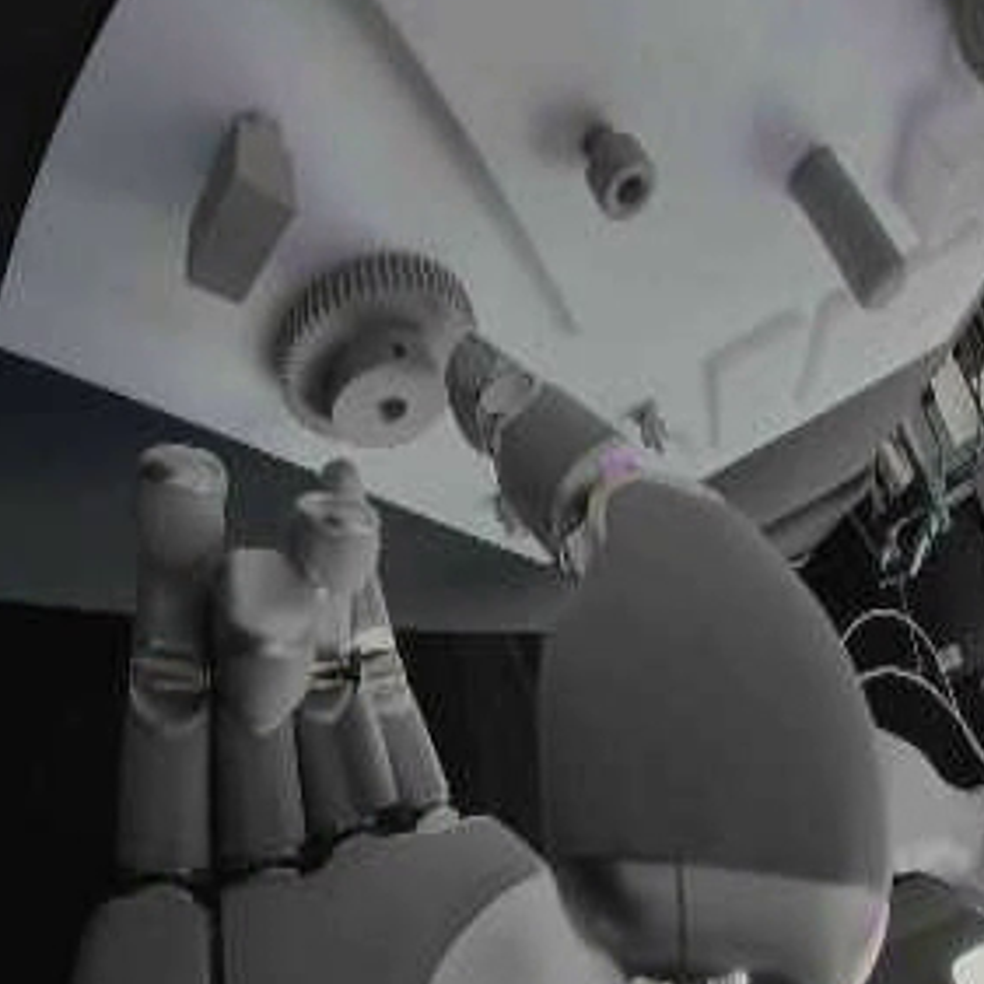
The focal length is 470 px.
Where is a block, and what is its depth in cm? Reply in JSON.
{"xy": [232, 201], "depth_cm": 6.4}
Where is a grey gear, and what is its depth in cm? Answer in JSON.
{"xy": [358, 341], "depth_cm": 11.5}
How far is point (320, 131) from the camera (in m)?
0.079
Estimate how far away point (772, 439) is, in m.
0.315
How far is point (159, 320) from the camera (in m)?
0.101
